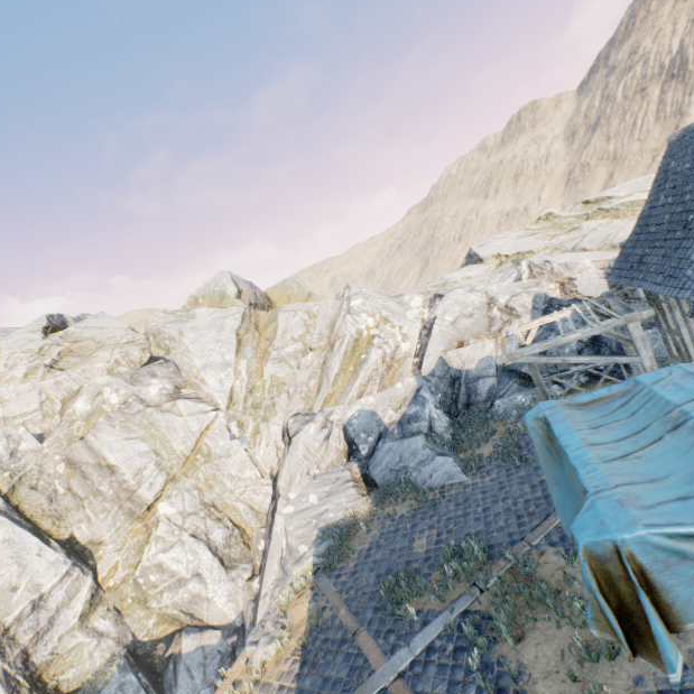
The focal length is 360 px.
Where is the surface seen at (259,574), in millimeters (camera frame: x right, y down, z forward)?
(-4057, 10571, 16624)

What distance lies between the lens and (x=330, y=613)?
8260 mm

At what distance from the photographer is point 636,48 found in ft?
211

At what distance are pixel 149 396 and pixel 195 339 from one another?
4174mm

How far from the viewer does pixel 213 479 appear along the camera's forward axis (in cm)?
1884

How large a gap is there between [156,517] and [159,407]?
18.4ft

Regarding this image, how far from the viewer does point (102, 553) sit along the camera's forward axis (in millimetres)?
18165

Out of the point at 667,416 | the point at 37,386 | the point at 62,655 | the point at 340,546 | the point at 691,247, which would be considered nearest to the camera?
the point at 667,416

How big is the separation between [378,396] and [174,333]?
1424 centimetres

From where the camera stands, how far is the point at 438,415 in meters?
13.9

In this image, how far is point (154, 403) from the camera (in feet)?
66.6

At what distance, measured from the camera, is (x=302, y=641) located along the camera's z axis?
7665 mm

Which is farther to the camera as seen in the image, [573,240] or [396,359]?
[573,240]

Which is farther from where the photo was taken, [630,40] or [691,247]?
[630,40]

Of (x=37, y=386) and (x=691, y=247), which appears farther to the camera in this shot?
(x=37, y=386)

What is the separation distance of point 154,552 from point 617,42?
11476 centimetres

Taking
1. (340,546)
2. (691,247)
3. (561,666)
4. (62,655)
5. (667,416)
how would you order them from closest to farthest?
1. (667,416)
2. (561,666)
3. (691,247)
4. (340,546)
5. (62,655)

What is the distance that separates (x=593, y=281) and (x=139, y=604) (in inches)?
1042

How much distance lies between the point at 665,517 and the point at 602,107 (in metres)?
92.1

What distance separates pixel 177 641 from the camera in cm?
1678

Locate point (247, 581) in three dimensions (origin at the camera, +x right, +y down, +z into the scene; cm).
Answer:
(-470, 1106, 1689)

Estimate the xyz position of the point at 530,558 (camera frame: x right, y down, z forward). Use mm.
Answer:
(3573, 4118, 6931)

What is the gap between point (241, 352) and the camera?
22312 mm
